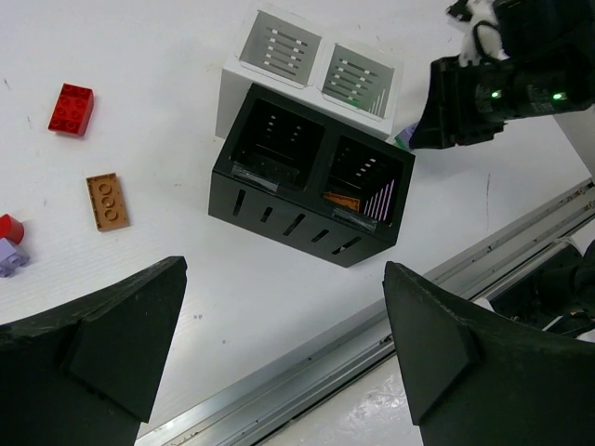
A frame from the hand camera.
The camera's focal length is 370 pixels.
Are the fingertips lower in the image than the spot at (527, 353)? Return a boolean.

False

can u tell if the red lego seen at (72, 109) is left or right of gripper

left

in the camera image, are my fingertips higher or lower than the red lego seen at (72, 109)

Lower

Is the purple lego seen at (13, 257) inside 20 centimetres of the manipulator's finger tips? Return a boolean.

False

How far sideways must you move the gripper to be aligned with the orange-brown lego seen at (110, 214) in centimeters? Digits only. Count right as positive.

-20.6

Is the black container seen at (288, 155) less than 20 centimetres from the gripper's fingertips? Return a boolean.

False

